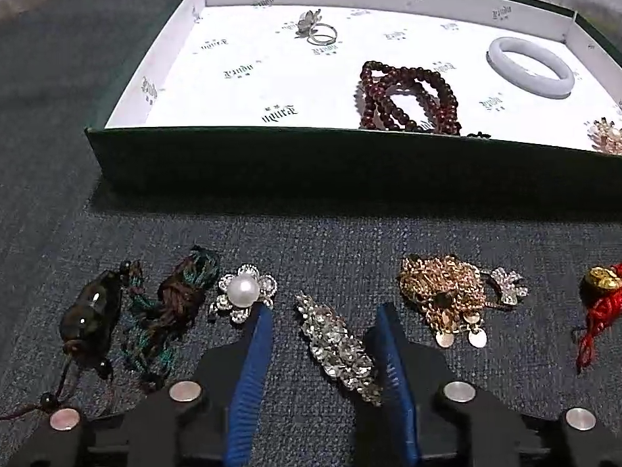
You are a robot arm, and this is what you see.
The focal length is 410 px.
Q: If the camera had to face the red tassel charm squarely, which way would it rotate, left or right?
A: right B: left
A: A
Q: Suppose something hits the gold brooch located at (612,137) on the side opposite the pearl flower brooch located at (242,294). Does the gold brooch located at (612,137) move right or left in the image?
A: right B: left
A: B
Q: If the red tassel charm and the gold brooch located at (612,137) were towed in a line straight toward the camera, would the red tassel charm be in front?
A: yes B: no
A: A
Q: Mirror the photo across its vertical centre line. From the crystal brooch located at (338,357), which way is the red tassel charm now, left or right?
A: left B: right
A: A
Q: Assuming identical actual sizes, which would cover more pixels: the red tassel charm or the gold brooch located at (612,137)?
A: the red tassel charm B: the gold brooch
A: A
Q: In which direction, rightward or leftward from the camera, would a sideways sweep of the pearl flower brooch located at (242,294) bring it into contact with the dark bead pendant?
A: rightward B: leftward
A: B
